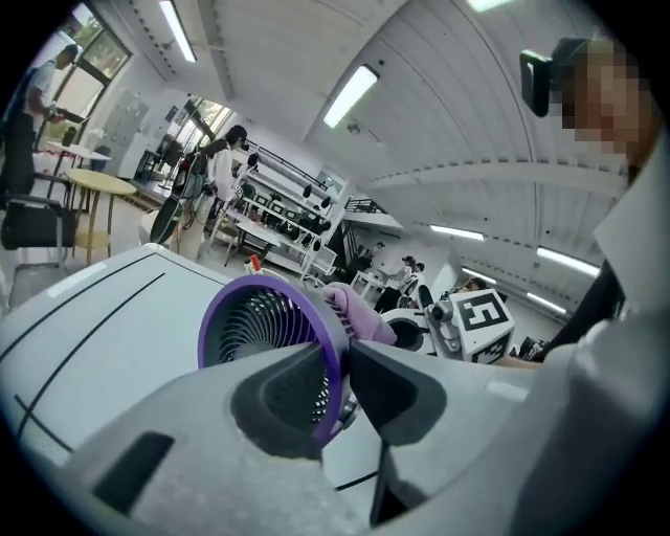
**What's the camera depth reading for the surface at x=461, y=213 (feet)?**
9.0

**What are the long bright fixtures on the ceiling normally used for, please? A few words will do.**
Lighting the room

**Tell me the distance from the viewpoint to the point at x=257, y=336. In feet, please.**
0.4

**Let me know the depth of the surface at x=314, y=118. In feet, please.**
6.9

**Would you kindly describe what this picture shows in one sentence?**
A gripper's jaws are at a round purple-rimmed container on a white table, with a pinkish-purple cloth beside it and several people in a bright workshop-like room behind.

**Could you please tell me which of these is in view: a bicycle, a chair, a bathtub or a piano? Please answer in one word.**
Chair

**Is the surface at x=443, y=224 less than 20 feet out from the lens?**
yes

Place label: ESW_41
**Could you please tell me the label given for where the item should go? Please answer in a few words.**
ESW_41

